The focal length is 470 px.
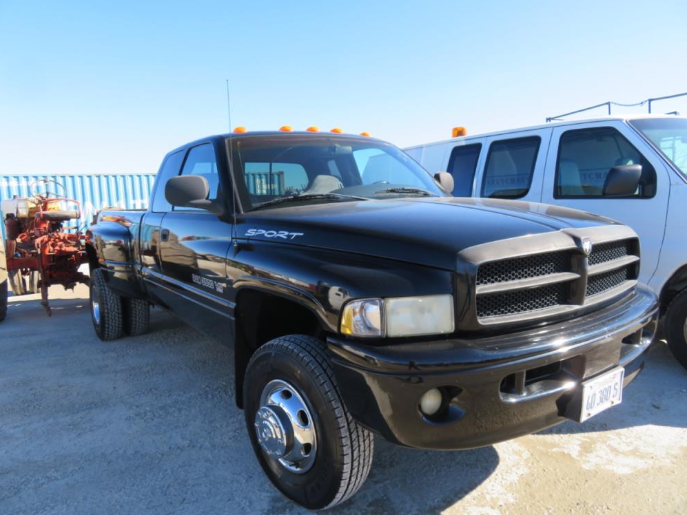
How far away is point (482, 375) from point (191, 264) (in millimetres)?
2086

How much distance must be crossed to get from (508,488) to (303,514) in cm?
99

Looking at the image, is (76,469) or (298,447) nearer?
(298,447)

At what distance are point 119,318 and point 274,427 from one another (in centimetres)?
343

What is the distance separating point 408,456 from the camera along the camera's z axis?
103 inches

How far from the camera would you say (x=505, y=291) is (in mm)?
1824

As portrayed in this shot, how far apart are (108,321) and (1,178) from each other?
10158 mm

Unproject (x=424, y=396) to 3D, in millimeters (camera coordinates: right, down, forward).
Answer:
(292, 502, 1709)

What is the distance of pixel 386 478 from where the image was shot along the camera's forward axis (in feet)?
7.84

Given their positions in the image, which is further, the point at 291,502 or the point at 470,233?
the point at 291,502

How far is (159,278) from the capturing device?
12.1 feet

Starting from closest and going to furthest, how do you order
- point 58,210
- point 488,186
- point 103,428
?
point 103,428, point 488,186, point 58,210

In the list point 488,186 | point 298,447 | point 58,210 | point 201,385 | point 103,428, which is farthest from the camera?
point 58,210

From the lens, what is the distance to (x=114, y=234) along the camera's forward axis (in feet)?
14.7

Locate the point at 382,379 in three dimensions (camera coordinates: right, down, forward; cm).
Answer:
(14, 44, 169)

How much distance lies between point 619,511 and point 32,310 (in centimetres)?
737

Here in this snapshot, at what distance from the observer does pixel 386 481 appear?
2360 mm

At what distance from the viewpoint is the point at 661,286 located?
3548 millimetres

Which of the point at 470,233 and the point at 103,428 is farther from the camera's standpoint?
the point at 103,428

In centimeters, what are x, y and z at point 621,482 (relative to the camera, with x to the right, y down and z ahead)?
(137, 111, 232)

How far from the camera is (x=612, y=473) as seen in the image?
2402 millimetres

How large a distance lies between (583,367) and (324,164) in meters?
1.94

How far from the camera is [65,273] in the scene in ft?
21.2
